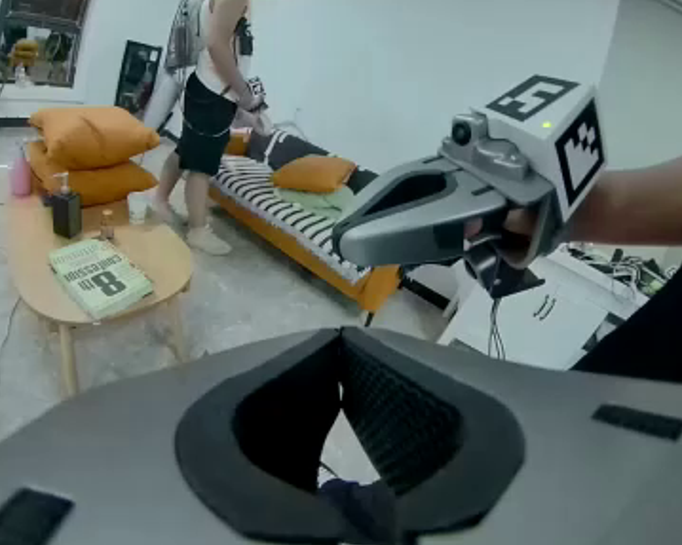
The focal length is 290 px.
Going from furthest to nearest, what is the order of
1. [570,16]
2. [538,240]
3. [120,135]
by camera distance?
[570,16], [120,135], [538,240]

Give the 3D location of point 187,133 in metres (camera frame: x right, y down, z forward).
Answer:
(-0.808, -0.679, 1.251)

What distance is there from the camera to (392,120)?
175.7 cm

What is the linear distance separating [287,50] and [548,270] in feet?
8.124

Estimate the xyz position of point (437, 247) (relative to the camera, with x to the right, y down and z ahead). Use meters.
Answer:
(0.059, -0.014, 0.171)

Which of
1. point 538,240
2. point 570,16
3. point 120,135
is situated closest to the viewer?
point 538,240

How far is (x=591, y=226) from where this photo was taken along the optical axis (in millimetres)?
198

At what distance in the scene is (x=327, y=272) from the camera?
1.441 m

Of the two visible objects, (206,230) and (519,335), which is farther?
(206,230)

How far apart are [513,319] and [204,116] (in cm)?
180.2

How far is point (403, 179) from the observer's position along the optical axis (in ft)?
0.648

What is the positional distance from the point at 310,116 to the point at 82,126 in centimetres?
171.3

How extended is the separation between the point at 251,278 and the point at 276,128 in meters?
1.343

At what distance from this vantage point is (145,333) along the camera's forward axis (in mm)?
1049

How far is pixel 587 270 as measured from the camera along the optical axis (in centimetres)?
101.4

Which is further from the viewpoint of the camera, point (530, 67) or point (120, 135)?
point (530, 67)

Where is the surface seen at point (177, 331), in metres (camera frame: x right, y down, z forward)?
(-0.553, 0.223, 0.935)

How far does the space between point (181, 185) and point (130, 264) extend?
5.945ft

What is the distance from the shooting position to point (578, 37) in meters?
1.042

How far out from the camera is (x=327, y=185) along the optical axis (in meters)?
1.492

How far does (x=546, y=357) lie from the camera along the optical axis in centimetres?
127.4

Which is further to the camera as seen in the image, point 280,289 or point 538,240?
point 280,289

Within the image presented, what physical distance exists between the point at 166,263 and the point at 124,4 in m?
3.440
